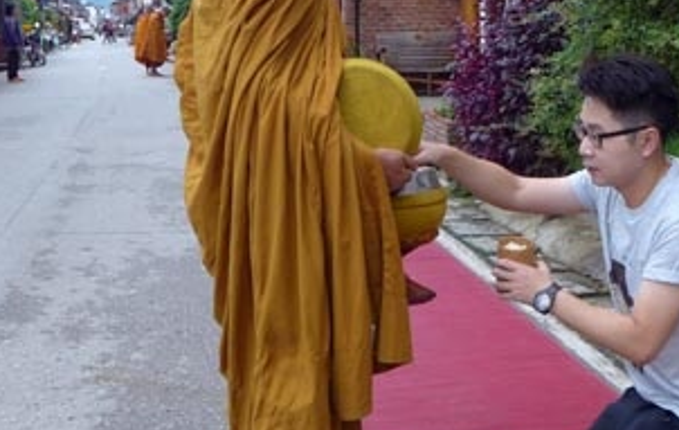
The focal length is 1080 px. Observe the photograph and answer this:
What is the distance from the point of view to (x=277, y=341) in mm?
2696

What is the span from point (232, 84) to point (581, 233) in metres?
3.94

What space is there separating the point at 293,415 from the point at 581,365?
2106 millimetres

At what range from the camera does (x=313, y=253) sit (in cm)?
264

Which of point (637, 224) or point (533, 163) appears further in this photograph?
point (533, 163)

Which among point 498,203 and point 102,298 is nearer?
point 498,203

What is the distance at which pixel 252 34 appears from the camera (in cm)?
261

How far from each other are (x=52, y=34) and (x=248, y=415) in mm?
52896

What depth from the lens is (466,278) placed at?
6.00 m

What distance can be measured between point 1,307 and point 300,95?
3.36 meters

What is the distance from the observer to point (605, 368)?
4.41 m

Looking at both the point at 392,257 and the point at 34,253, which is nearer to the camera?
the point at 392,257

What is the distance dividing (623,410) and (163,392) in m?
1.98

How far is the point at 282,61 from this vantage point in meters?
2.63

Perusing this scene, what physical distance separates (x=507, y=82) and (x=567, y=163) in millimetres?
839

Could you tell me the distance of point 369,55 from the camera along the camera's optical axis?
15168 millimetres

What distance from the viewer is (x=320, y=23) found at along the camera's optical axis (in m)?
2.72

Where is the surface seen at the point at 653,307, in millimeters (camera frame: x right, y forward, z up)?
(730, 2495, -214)

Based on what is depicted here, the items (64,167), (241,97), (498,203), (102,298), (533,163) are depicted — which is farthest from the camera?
(64,167)

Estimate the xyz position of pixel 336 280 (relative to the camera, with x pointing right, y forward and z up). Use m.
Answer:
(-0.01, 2.65, -0.16)

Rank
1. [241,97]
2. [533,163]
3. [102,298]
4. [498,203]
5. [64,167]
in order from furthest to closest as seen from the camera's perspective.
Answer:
1. [64,167]
2. [533,163]
3. [102,298]
4. [498,203]
5. [241,97]

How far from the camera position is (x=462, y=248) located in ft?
21.8

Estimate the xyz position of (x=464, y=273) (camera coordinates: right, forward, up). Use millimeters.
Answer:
(707, 6099, -331)
